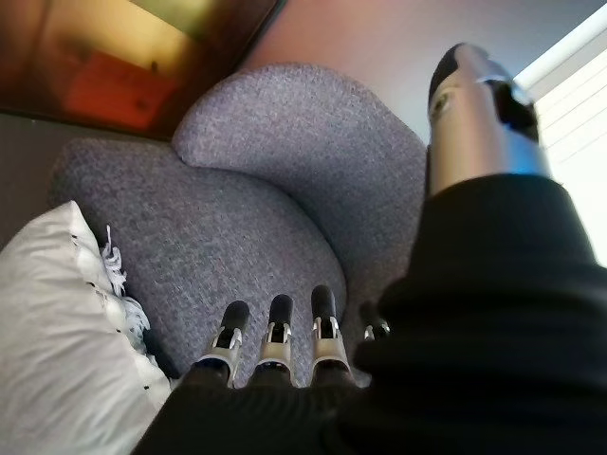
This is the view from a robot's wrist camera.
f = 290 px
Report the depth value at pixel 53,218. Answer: 399mm.
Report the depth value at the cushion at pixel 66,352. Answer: 342mm.
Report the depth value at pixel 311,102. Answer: 739mm.
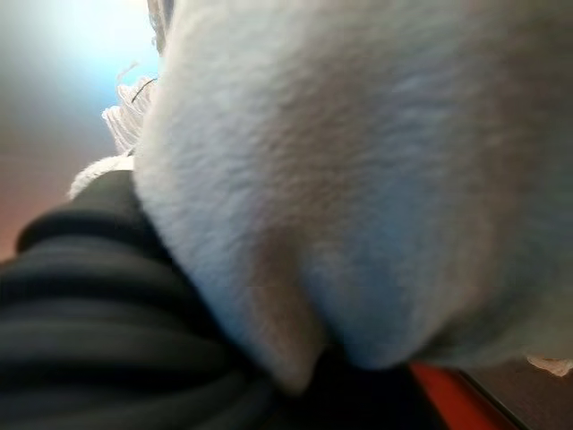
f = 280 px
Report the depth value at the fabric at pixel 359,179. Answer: 53mm.
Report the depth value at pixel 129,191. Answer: 61mm.
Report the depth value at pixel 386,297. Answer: 56mm.
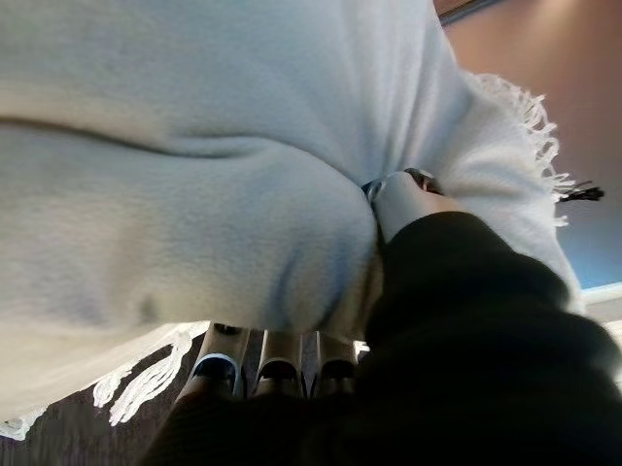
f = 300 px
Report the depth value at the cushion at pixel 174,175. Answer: 71mm.
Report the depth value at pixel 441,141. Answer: 101mm.
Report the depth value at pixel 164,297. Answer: 74mm.
